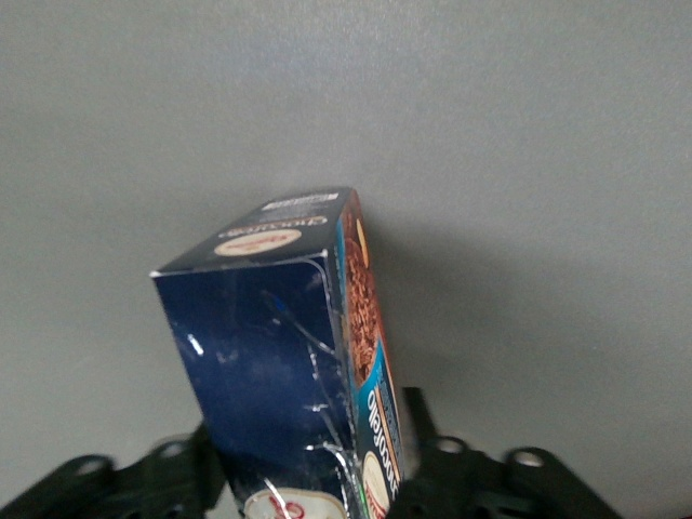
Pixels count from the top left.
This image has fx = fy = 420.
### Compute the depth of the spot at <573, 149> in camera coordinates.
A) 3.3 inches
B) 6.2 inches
B) 6.2 inches

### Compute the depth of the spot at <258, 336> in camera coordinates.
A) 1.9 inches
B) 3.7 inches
B) 3.7 inches

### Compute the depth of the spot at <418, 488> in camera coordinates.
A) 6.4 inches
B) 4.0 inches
B) 4.0 inches

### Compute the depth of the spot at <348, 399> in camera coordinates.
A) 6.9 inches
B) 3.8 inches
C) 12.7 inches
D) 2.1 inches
B) 3.8 inches

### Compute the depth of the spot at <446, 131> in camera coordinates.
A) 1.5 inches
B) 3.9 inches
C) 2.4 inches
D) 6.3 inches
D) 6.3 inches

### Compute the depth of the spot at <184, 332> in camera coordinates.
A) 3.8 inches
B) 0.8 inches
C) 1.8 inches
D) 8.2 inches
A) 3.8 inches

